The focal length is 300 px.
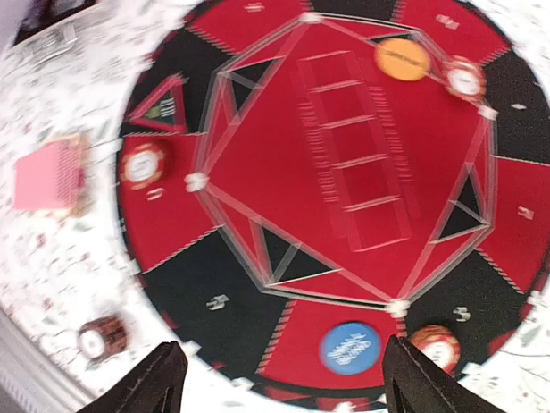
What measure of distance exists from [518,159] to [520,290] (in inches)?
4.98

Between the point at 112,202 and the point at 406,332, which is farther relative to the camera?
the point at 112,202

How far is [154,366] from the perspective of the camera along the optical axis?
76mm

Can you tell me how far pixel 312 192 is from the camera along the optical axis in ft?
0.83

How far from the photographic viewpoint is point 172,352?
0.300ft

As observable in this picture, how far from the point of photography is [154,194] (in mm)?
274

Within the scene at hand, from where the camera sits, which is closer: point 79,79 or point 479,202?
point 479,202

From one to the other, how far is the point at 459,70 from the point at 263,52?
19.2 cm

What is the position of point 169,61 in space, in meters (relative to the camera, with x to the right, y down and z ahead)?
(-0.114, -0.155, 0.288)

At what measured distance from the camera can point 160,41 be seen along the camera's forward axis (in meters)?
0.29

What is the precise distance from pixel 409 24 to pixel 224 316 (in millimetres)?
339

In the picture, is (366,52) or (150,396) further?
(366,52)

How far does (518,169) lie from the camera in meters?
0.23

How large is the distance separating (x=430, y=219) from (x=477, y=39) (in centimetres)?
21.0

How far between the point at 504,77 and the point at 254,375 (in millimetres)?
387

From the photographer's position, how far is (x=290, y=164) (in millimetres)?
259

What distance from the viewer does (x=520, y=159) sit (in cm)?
22.8

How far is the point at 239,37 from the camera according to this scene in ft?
0.92

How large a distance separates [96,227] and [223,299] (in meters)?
0.16

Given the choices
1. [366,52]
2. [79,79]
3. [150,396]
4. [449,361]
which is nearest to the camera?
[150,396]

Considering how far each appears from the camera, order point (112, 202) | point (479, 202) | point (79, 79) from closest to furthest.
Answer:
point (479, 202) < point (112, 202) < point (79, 79)

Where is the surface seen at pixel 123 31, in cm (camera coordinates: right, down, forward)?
(-19.2, -21.9, 30.8)

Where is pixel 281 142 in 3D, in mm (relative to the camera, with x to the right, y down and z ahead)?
(6, -56, 262)
